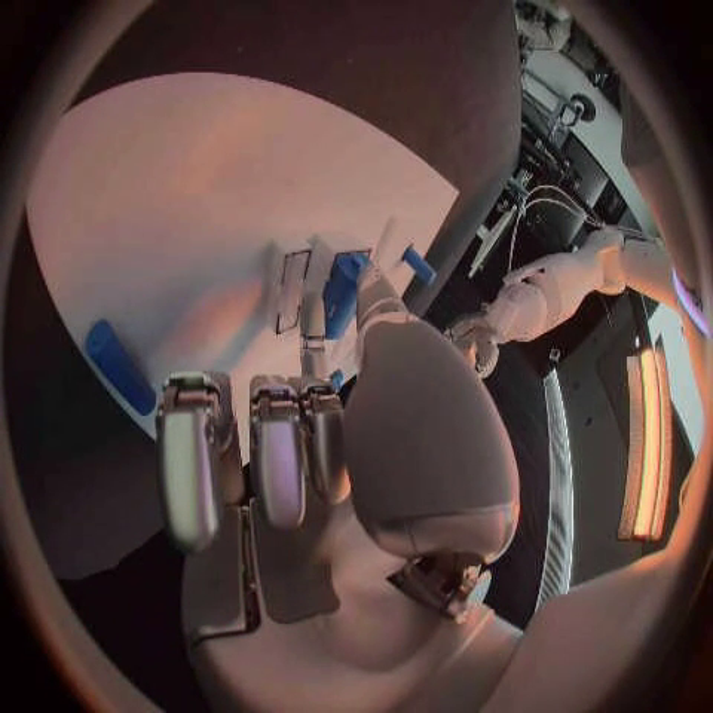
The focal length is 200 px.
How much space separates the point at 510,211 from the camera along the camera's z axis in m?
1.02

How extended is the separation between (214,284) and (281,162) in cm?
6.2

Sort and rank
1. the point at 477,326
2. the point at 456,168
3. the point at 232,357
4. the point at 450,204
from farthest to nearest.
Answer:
the point at 477,326 → the point at 450,204 → the point at 456,168 → the point at 232,357

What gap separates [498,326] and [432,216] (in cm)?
21.2

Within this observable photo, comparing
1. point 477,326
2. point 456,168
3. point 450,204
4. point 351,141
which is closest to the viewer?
point 351,141

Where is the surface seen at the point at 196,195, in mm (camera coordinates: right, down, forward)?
(-66, -55, 59)

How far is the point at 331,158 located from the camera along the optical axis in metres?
0.10

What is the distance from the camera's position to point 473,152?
0.19 meters

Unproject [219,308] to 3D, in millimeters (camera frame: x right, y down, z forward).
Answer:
(-80, -23, 103)

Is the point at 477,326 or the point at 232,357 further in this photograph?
the point at 477,326

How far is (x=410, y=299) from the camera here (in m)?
0.44

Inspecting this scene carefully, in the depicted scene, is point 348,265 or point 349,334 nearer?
point 348,265

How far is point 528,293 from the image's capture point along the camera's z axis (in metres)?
0.28

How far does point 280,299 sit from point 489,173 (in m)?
0.45

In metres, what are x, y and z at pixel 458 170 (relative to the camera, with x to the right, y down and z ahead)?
(0.140, -0.196, 0.199)

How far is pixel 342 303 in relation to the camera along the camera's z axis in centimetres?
14.3

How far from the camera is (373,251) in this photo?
0.18m

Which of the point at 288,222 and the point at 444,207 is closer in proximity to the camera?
the point at 288,222

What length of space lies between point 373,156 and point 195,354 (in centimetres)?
16.0

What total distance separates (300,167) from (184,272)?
0.07 metres

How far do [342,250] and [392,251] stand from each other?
101 millimetres

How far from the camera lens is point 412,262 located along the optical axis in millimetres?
221

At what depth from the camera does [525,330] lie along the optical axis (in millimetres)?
286
